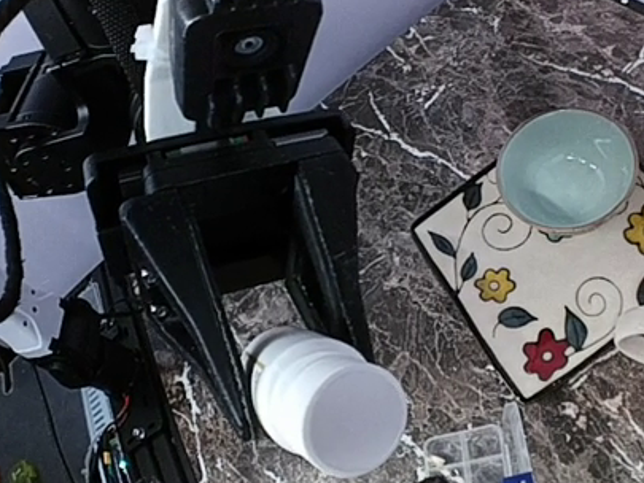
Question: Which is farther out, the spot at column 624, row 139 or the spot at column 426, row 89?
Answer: spot at column 426, row 89

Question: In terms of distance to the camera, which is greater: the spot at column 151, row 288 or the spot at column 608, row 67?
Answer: spot at column 608, row 67

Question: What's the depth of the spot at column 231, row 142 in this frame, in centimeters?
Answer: 19

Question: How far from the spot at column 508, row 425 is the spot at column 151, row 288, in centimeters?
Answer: 33

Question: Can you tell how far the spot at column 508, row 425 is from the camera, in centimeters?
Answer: 40

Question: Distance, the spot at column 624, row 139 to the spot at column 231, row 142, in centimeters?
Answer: 35

